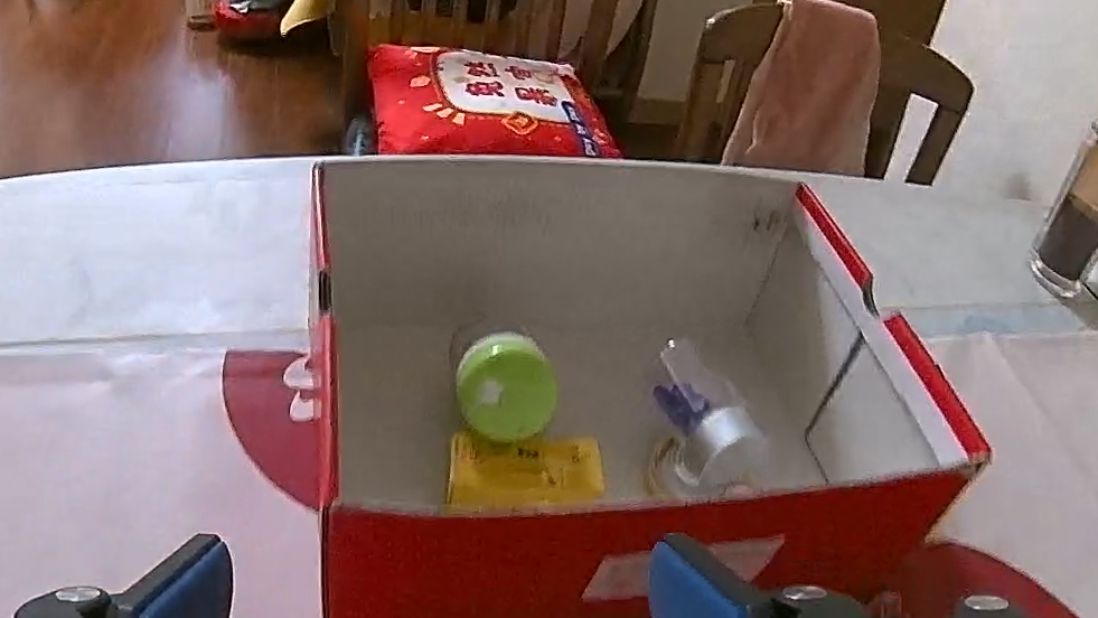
Suppose the silver collar stays put and the yellow packet at (523, 473) gets nudged away from it. Seen from the camera, does the yellow packet at (523, 473) slide left or right?
left
In standard pixel coordinates, does the green-lidded jar have a larger x-coordinate than the silver collar?
no
